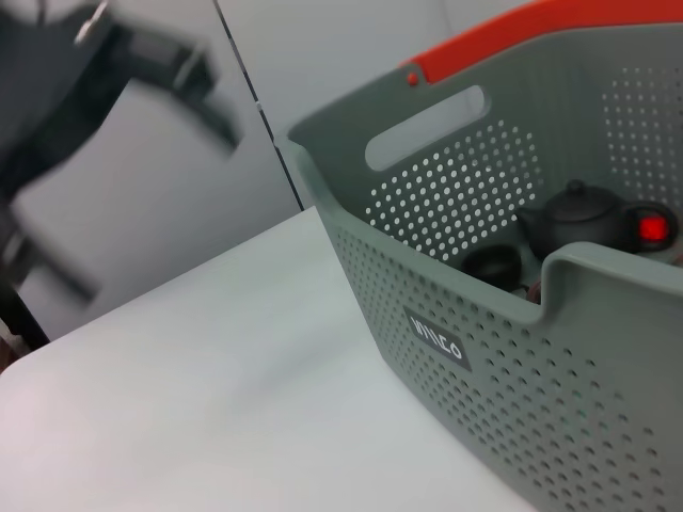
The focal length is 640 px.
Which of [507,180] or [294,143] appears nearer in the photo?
[294,143]

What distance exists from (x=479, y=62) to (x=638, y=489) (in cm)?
34.1

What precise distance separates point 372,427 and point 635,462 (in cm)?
22.6

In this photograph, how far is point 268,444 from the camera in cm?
46.4

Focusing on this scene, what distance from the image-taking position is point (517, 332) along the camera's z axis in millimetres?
253

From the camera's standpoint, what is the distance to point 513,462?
1.072 ft

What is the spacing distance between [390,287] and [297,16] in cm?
63.1

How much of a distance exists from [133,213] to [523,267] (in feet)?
1.940

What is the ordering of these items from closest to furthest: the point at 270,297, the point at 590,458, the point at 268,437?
the point at 590,458 < the point at 268,437 < the point at 270,297

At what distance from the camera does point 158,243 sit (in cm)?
93.9

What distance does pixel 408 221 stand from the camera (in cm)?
50.4

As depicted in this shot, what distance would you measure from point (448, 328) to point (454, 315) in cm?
1.5

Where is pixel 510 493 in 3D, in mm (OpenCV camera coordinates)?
(89, 128, 358)

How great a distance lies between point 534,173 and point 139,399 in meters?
0.392

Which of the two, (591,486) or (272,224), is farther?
(272,224)

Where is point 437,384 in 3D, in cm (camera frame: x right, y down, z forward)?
(5.1, 7.1, 36.9)

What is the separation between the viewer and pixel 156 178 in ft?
2.986

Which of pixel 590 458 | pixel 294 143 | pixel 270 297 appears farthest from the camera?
pixel 270 297

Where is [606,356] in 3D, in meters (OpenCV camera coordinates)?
(0.085, 0.032, 0.214)

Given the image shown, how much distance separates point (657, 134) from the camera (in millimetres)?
465

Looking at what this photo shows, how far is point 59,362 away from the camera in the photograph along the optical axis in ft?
2.286

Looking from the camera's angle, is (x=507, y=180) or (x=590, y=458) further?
(x=507, y=180)

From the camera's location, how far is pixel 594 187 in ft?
1.669
